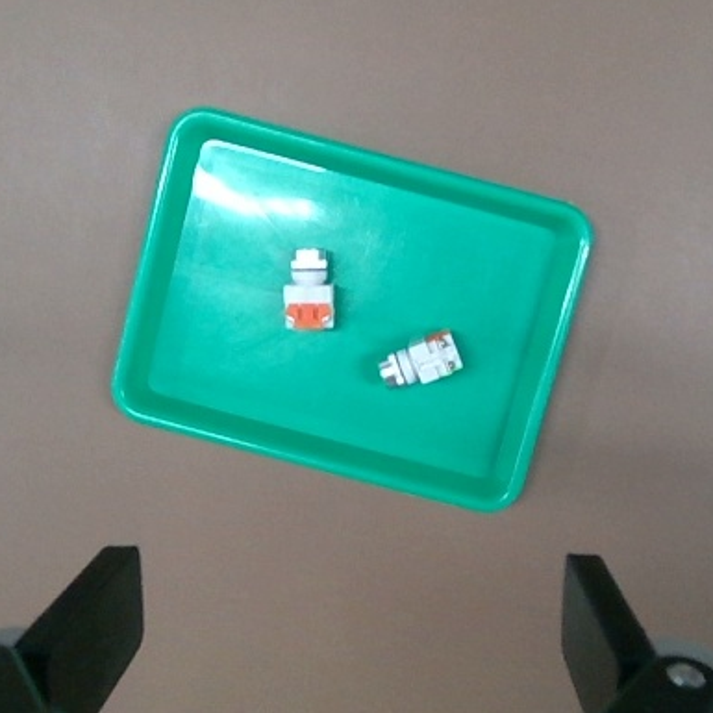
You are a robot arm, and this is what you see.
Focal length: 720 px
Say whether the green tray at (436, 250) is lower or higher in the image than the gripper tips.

higher

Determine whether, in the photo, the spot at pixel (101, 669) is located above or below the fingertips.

below

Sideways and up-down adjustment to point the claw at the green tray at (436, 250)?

4.0 cm right and 8.5 cm up

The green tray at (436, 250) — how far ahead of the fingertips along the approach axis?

42.4 cm

